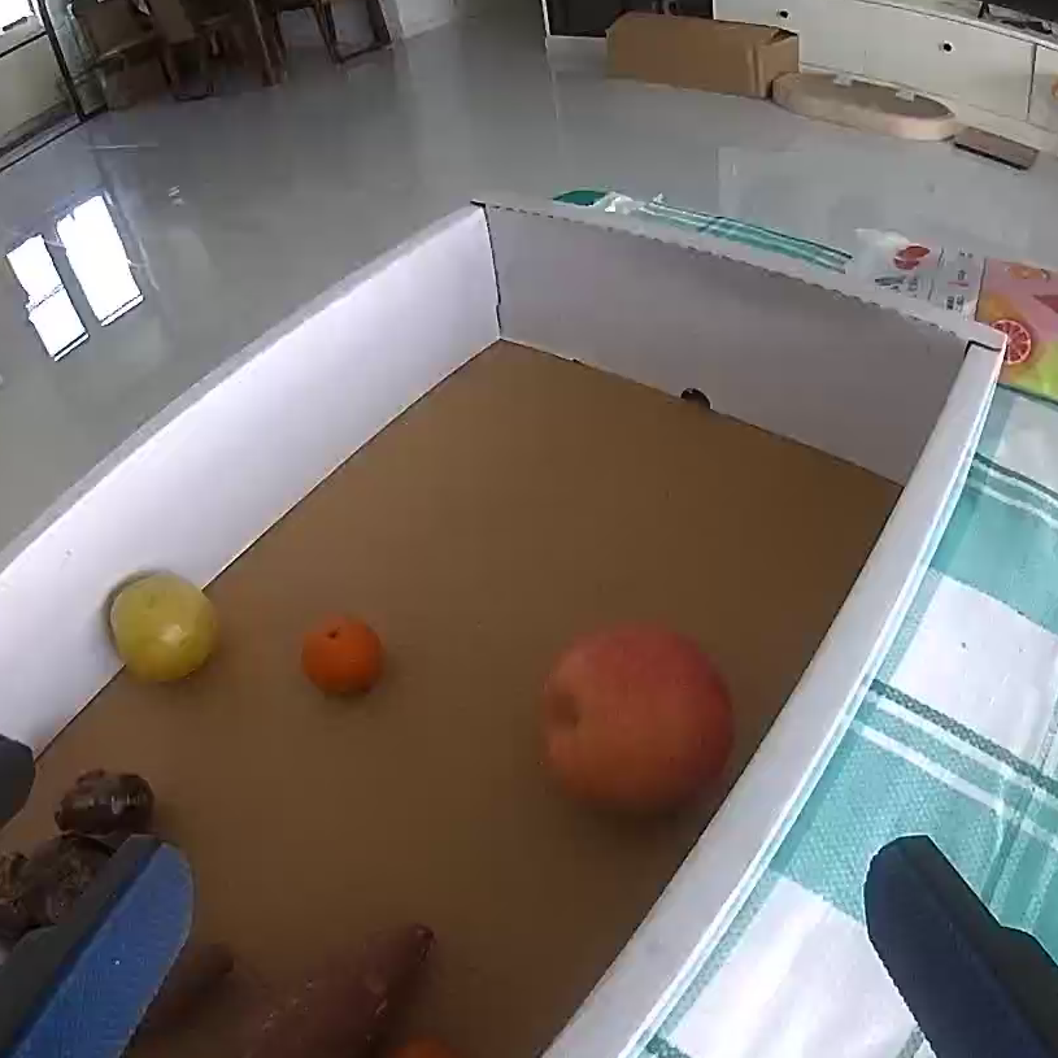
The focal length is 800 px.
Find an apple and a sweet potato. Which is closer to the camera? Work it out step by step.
Apple: at (638, 717), depth ≈ 26.3 cm
Sweet potato: at (313, 1045), depth ≈ 22.5 cm
Comparison: 22.5 < 26.3
Answer: sweet potato
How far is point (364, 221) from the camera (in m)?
1.979
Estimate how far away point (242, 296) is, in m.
1.818
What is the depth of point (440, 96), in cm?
260.8
